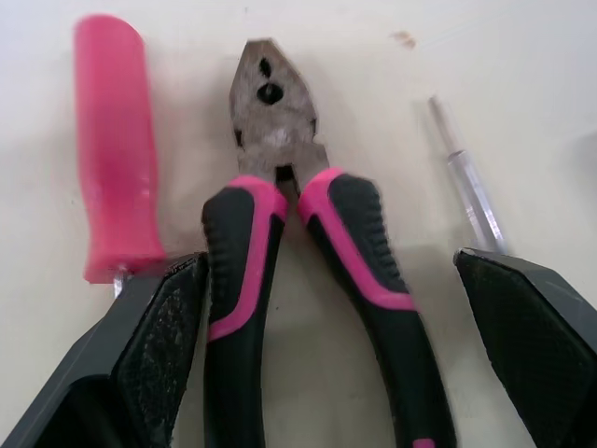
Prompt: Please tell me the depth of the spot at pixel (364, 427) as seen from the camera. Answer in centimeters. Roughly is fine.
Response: around 9 centimeters

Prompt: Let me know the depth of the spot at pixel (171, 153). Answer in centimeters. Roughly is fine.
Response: around 12 centimeters

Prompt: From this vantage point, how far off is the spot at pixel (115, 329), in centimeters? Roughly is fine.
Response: around 6 centimeters

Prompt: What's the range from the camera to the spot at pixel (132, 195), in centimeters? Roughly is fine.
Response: around 10 centimeters

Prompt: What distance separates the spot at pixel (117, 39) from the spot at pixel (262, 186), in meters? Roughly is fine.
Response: around 0.07 meters

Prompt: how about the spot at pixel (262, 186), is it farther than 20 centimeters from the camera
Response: no

